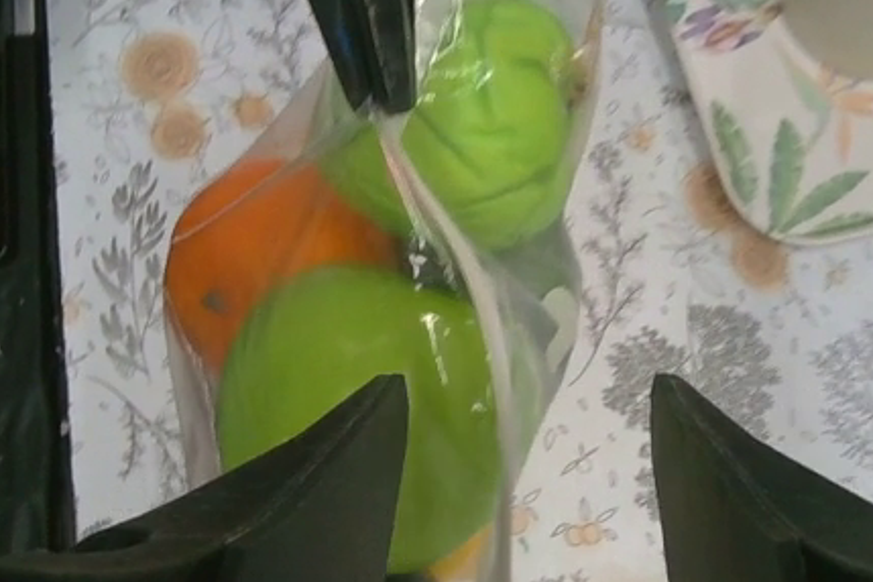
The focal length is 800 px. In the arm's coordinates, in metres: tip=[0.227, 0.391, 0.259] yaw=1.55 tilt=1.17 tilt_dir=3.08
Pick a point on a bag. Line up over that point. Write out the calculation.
Bag: at (363, 249)
Going straight down, the gripper lands at: (486, 476)
Error right in the image ≈ -0.037 m
Error up in the image ≈ 0.038 m
Image right, in the arm's axes = (cos(yaw), sin(yaw)) = (cos(1.55), sin(1.55)) = (0.021, 1.000)
Image up, in the arm's axes = (-sin(yaw), cos(yaw)) = (-1.000, 0.021)
Move = error right × image right + error up × image up = -0.037 × (0.021, 1.000) + 0.038 × (-1.000, 0.021) = (-0.039, -0.036) m
Goal = tip + move = (0.227, 0.391) + (-0.039, -0.036) = (0.188, 0.355) m
Length of the move = √((-0.039)² + (-0.036)²) = 0.053 m
Lined up before the move (within 0.02 m)? 0.053 ≥ 0.02, so no
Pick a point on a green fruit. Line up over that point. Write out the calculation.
Green fruit: at (485, 137)
Going straight down, the gripper lands at: (486, 476)
Error right in the image ≈ -0.009 m
Error up in the image ≈ 0.054 m
Image right, in the arm's axes = (cos(yaw), sin(yaw)) = (cos(1.55), sin(1.55)) = (0.021, 1.000)
Image up, in the arm's axes = (-sin(yaw), cos(yaw)) = (-1.000, 0.021)
Move = error right × image right + error up × image up = -0.009 × (0.021, 1.000) + 0.054 × (-1.000, 0.021) = (-0.054, -0.008) m
Goal = tip + move = (0.227, 0.391) + (-0.054, -0.008) = (0.173, 0.383) m
Length of the move = √((-0.054)² + (-0.008)²) = 0.055 m
Lined up before the move (within 0.02 m)? 0.055 ≥ 0.02, so no
